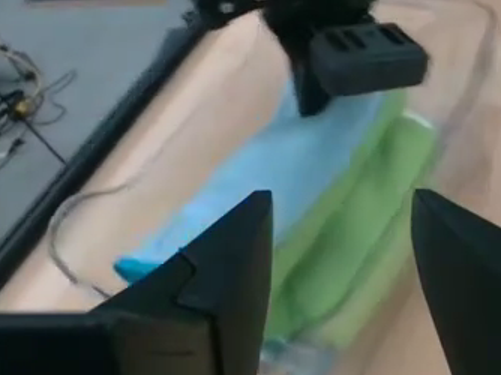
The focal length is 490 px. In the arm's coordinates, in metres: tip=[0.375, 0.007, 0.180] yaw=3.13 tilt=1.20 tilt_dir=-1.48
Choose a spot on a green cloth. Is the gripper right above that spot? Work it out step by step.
Green cloth: pixel (350, 263)
Going straight down, the gripper lands: below the image
Error right in the image ≈ -0.023 m
Error up in the image ≈ 0.079 m
Image right, in the arm's axes = (cos(yaw), sin(yaw)) = (cos(3.13), sin(3.13)) = (-1.000, 0.012)
Image up, in the arm's axes = (-sin(yaw), cos(yaw)) = (-0.012, -1.000)
Move = error right × image right + error up × image up = -0.023 × (-1.000, 0.012) + 0.079 × (-0.012, -1.000) = (0.022, -0.079) m
Goal = tip + move = (0.375, 0.007) + (0.022, -0.079) = (0.397, -0.072) m
Distance to move = √(0.022² + (-0.079)²) = 0.082 m
Lined up (within 0.02 m)? 0.082 ≥ 0.02, so no
